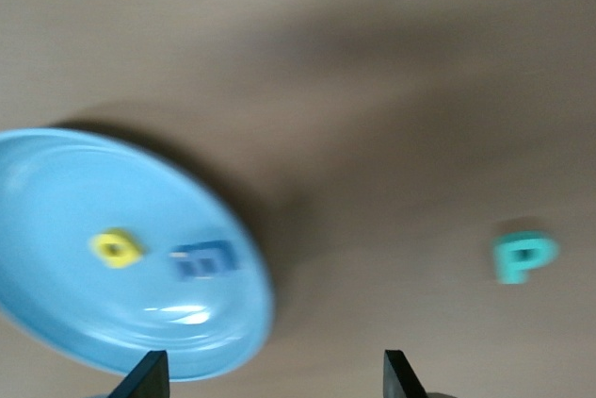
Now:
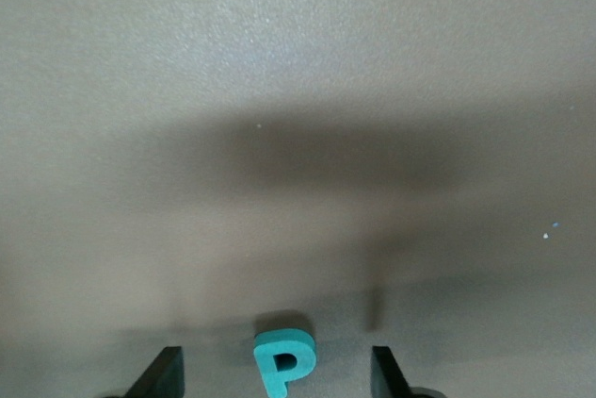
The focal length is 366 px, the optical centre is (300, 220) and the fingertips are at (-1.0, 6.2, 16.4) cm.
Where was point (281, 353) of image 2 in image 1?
[521, 249]
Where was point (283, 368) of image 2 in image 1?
[523, 259]
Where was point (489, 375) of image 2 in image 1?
out of view
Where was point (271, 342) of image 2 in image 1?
[511, 242]
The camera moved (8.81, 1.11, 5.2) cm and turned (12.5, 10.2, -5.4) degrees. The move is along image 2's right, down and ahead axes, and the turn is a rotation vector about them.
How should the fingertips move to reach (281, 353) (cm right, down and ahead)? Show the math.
Same point in image 1: (521, 249)
Lens distortion: small
Corrected for the turn = (521, 249) rotated by (-12.5, -10.2, 5.4) degrees = (440, 343)
Disparity in x = 440 - 281 = 159 px
Pixels from centre = 440 - 300 = 140 px
Depth = (focal length * move right - pixels from centre * move ahead) / disparity = (366 * 8.81 - 140 * 5.2) / 159 = (3224.46 - 728) / 159 = 2496.46 / 159 = 15.7 cm
Right of the camera = (x - centre x) * depth / focal length = (281 - 300) * 15.7 / 366 = -0.8 cm
Down from the camera = (y - centre y) * depth / focal length = (353 - 220) * 15.7 / 366 = 5.7 cm
Offset = (right, down, depth) - fingertips = (-0.8, 5.7, 15.7) - (-1.0, 6.2, 16.4) = (0.2, -0.5, -0.7) cm
Would the fingertips close on that exact spot? yes
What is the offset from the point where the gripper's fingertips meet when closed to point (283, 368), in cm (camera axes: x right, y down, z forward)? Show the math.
Same point in image 1: (523, 259)
Lens distortion: small
Corrected for the turn = (523, 259) rotated by (-12.5, -10.2, 5.4) degrees = (442, 354)
Disparity in x = 442 - 283 = 159 px
Pixels from centre = 442 - 300 = 142 px
Depth = (focal length * move right - pixels from centre * move ahead) / disparity = (366 * 8.81 - 142 * 5.2) / 159 = (3224.46 - 738.4) / 159 = 2486.06 / 159 = 15.6 cm
Right of the camera = (x - centre x) * depth / focal length = (283 - 300) * 15.6 / 366 = -0.7 cm
Down from the camera = (y - centre y) * depth / focal length = (368 - 220) * 15.6 / 366 = 6.3 cm
Offset = (right, down, depth) - fingertips = (-0.7, 6.3, 15.6) - (-1.0, 6.2, 16.4) = (0.3, 0.1, -0.8) cm
Would the fingertips close on that exact spot? yes
